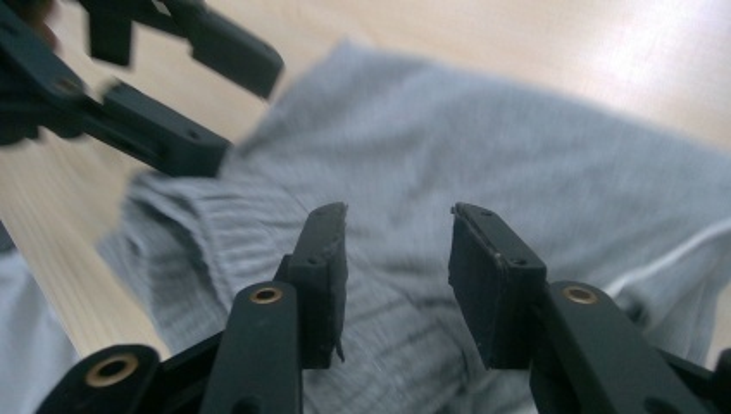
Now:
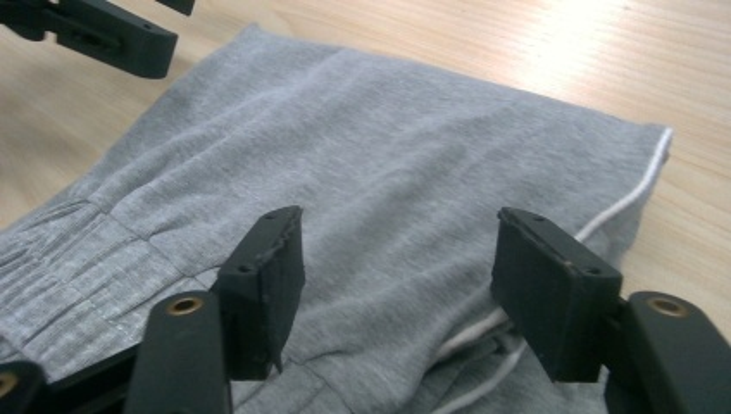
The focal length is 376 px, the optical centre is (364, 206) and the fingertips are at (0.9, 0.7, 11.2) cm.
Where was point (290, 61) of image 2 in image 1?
[378, 79]
